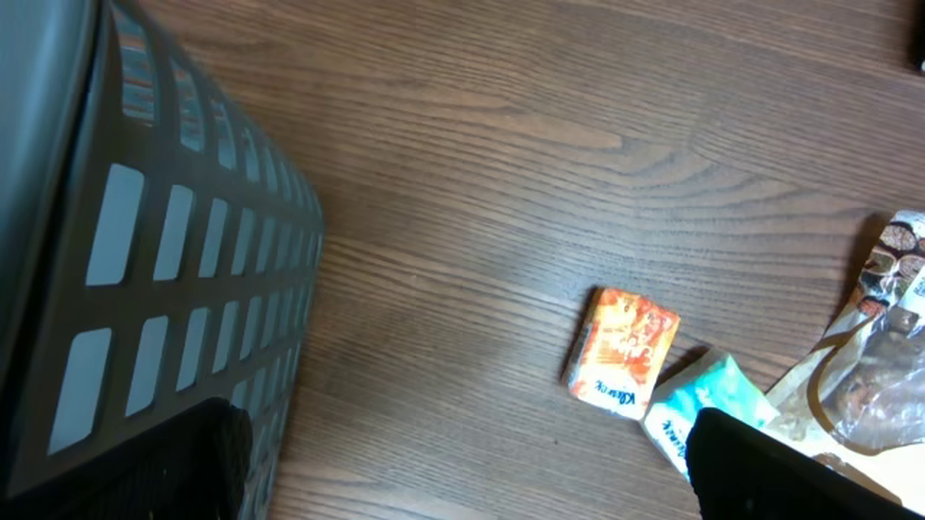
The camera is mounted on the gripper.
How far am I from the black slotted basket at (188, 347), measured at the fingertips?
100mm.
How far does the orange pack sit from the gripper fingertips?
236mm.
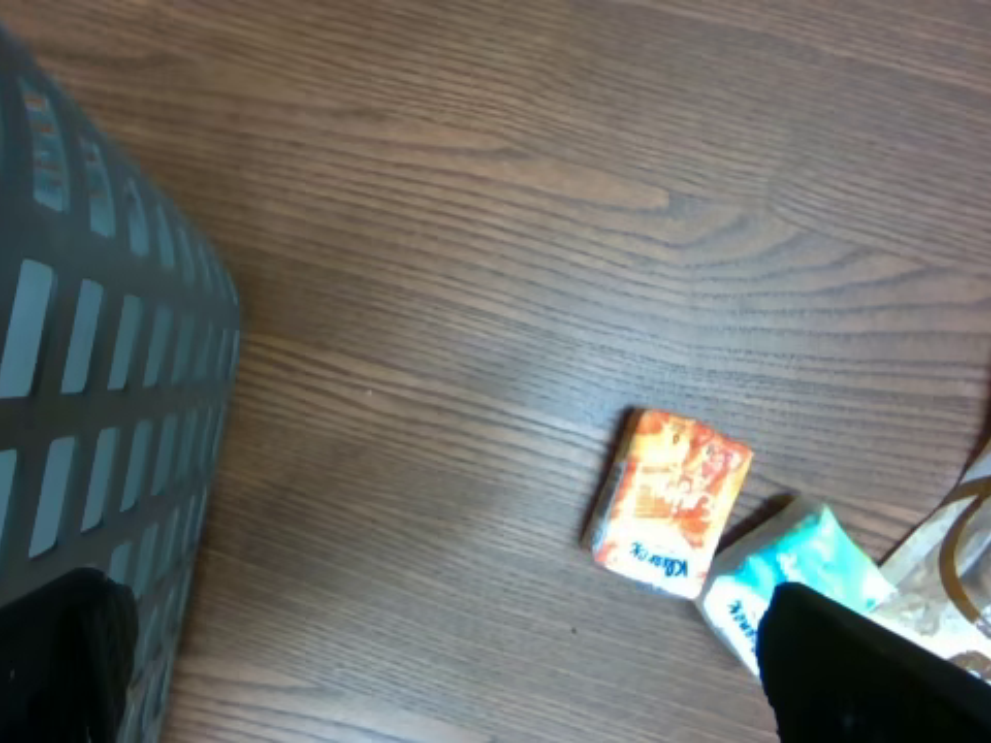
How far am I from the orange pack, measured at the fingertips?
236mm.
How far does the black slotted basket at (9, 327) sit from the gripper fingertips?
91mm.
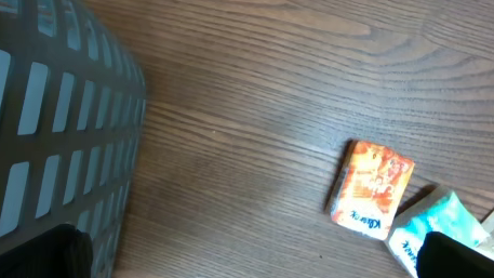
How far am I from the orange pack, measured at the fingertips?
237mm.
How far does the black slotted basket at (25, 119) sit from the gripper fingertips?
91mm.
